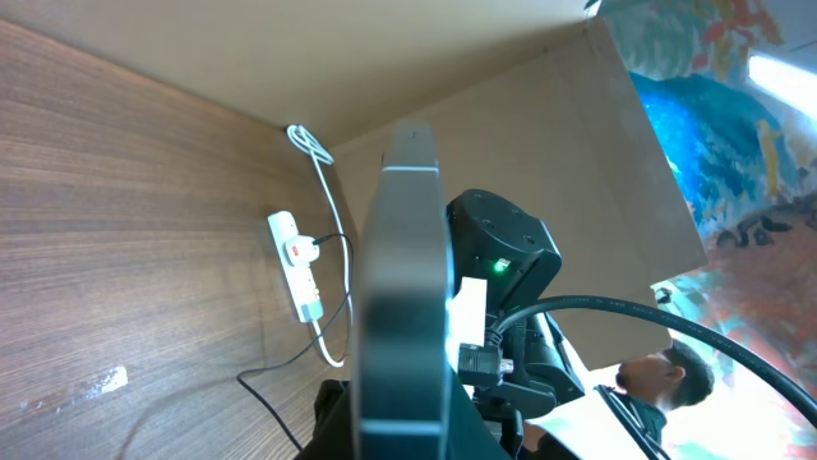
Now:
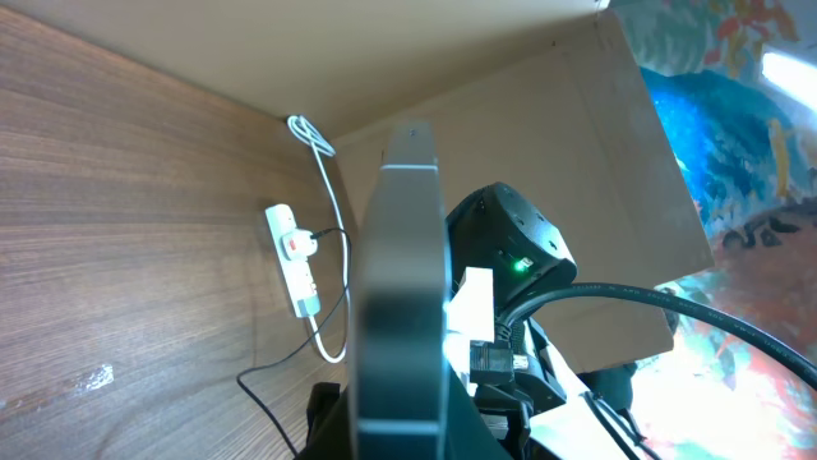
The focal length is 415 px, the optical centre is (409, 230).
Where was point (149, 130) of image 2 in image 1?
[156, 141]
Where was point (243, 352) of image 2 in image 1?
[250, 355]
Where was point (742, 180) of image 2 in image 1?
[733, 181]
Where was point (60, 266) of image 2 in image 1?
[75, 272]
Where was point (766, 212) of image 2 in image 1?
[758, 212]
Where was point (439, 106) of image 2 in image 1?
[435, 113]
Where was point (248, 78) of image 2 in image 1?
[249, 89]
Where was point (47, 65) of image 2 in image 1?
[60, 79]
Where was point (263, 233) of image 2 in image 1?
[266, 239]
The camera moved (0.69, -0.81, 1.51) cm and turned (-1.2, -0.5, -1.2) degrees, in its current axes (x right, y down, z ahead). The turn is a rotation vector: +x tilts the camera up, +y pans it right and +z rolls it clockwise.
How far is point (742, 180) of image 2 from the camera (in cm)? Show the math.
Same point in image 1: (733, 181)
Lens distortion: small
Without the rotation = (733, 181) rotated by (1.2, 0.5, 1.2) degrees = (741, 179)
Parallax in x = 741 - 742 = -1 px, too small to triangulate
Depth ≈ 206.6 cm
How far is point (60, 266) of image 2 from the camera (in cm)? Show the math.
Same point in image 1: (75, 272)
Lens distortion: small
Without the rotation = (75, 272) rotated by (1.2, 0.5, 1.2) degrees = (81, 256)
Parallax in x = 81 - 60 = 21 px
Pixels from centre = 81 - 409 = -328 px
Depth = (focal length × move right - pixels from centre × move ahead) / parallax = (415 × 0.69 - (-328) × 1.51) / 21 = (286.35 - (-495.28)) / 21 = 781.63 / 21 = 37.2 cm
